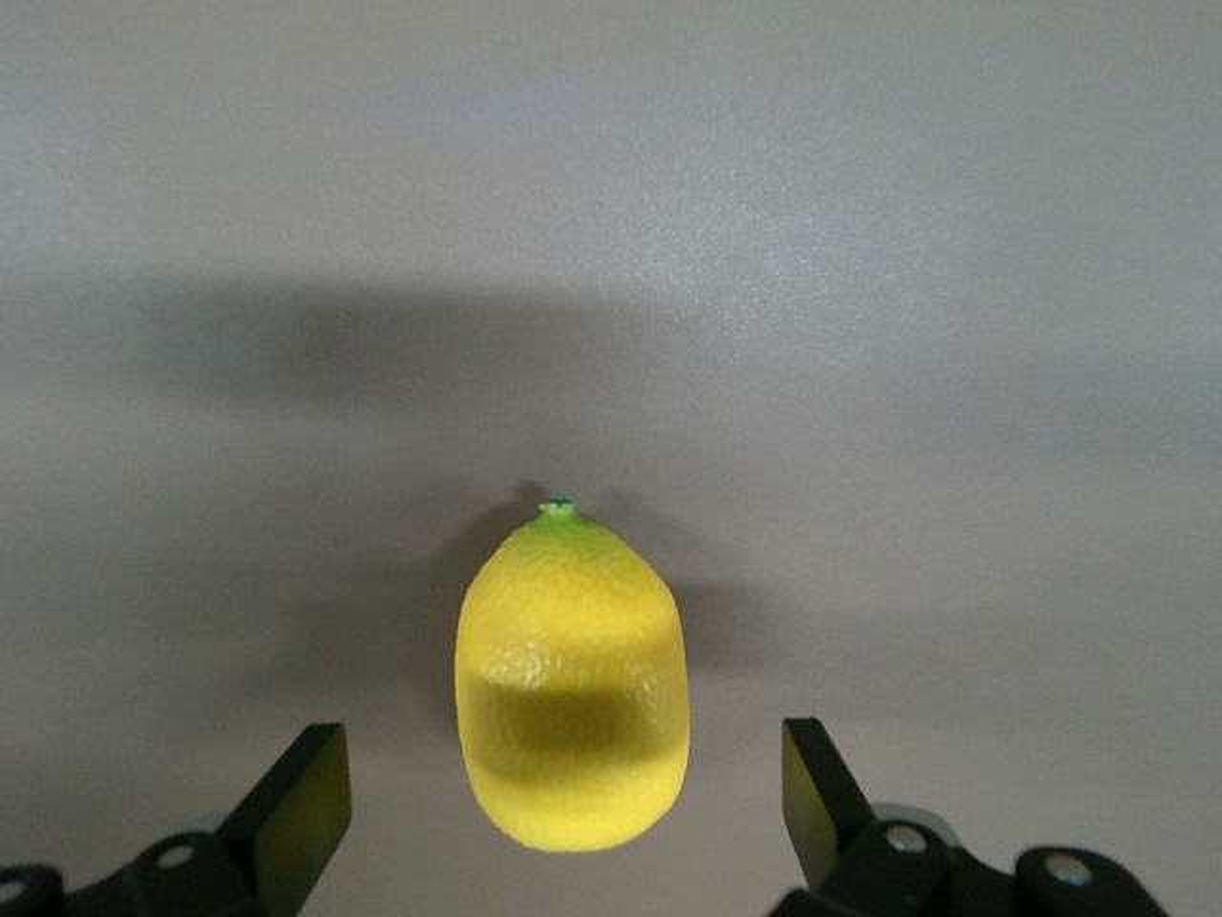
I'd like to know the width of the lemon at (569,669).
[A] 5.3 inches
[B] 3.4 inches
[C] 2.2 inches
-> C
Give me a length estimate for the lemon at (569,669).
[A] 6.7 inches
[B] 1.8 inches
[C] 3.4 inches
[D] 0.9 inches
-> C
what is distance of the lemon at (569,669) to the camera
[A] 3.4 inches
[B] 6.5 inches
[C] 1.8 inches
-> B
